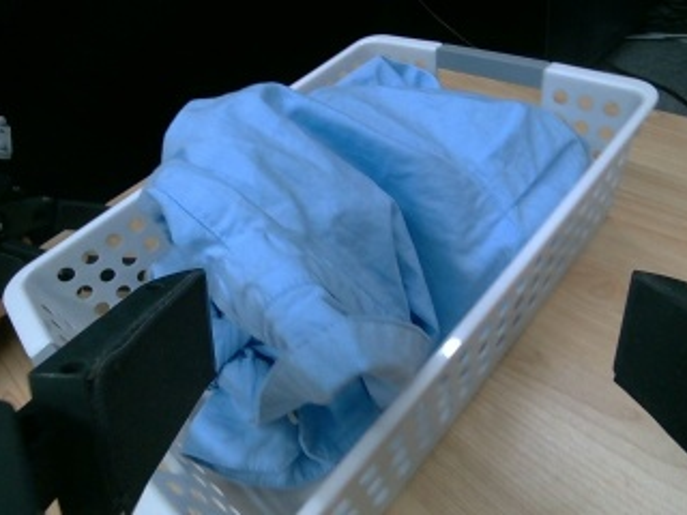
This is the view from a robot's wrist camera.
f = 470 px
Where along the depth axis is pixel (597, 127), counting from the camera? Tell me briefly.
25.7 centimeters.
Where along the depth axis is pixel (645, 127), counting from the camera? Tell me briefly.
33.1 centimeters.
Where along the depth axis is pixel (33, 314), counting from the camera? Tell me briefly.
22.2 centimeters.
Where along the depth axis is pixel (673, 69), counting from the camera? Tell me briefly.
136.9 centimeters.
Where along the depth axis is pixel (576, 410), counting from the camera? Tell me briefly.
21.3 centimeters.
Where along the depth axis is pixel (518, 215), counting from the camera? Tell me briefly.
21.3 centimeters.
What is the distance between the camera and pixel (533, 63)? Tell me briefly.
Around 27.2 centimeters.
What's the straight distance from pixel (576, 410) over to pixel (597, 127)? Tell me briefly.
Just about 15.8 centimeters.
